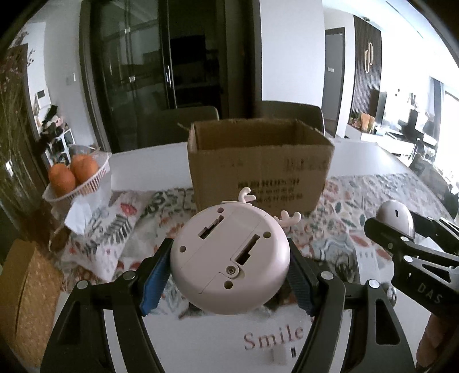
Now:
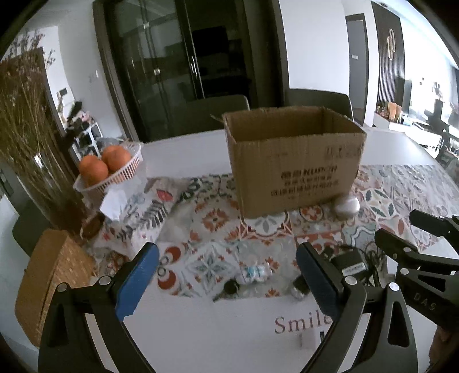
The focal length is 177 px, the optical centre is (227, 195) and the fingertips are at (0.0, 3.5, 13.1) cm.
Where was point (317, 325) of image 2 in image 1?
[289, 340]
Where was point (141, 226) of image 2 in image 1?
[105, 241]
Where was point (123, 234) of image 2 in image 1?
[88, 249]
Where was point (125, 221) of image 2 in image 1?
[89, 235]
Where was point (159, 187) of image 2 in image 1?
[124, 200]
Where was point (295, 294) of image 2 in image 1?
[263, 310]
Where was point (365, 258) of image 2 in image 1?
[336, 271]
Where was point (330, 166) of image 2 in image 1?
[291, 178]
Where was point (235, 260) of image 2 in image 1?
[200, 276]
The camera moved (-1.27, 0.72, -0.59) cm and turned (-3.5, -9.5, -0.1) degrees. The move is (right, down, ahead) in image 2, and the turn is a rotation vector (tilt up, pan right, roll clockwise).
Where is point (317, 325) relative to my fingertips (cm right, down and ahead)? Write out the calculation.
Same point in image 1: (289, 340)
Lens distortion: too large to triangulate
Depth by eye ≈ 16.4 cm
Right of the camera ≈ 12.0 cm
Down from the camera ≈ 17.4 cm
Offset = (right, down, depth) - fingertips = (12.0, 17.4, 16.4) - (0.0, 3.5, 13.1) = (12.0, 13.9, 3.3) cm
Between the fingers? no
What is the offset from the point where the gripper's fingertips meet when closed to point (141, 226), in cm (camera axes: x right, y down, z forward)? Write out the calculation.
Same point in image 1: (105, 241)
Lens distortion: too large to triangulate
Depth by eye ≈ 27.7 cm
Right of the camera ≈ -14.8 cm
Down from the camera ≈ 5.5 cm
Offset = (right, down, depth) - fingertips = (-14.8, 5.5, 27.7) - (0.0, 3.5, 13.1) = (-14.8, 2.0, 14.6) cm
Between the fingers? no
